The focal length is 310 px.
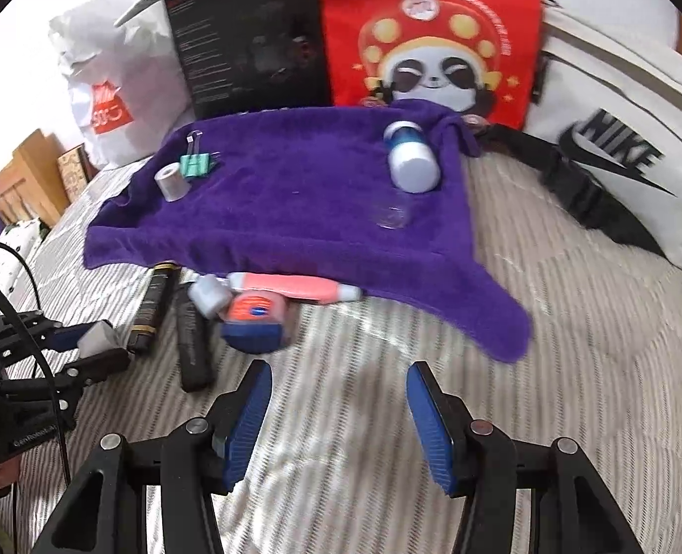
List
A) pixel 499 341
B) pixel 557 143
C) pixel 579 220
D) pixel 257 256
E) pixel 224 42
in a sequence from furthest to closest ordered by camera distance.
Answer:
pixel 224 42 → pixel 557 143 → pixel 579 220 → pixel 257 256 → pixel 499 341

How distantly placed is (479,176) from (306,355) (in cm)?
23.1

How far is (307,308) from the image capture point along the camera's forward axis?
0.191 m

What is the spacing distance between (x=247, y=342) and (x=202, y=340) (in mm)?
33

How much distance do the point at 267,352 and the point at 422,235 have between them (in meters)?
0.134

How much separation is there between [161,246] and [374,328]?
0.168 metres

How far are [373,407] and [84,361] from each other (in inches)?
7.19

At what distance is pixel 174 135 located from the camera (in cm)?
32.0

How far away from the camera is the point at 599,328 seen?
15.6 cm

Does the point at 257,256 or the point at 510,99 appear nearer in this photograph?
the point at 257,256

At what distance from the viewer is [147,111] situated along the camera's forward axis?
31.8 centimetres

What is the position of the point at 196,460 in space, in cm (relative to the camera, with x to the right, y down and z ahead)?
(-3.6, 4.5, 5.9)

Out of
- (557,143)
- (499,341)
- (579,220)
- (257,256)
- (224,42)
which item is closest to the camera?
(499,341)

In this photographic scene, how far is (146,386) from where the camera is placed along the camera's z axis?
164 mm

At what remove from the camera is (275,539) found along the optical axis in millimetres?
107

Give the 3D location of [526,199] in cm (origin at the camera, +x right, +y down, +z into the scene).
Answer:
(17.3, -7.4, 24.2)

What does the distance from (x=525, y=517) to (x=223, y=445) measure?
15.3 centimetres

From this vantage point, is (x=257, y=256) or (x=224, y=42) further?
(x=224, y=42)

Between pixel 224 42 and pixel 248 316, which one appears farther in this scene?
pixel 224 42

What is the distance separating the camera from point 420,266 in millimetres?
160

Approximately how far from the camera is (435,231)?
0.212m

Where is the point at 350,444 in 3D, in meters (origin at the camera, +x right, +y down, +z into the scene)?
(0.005, 0.085, 0.138)

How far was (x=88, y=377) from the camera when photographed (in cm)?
13.8
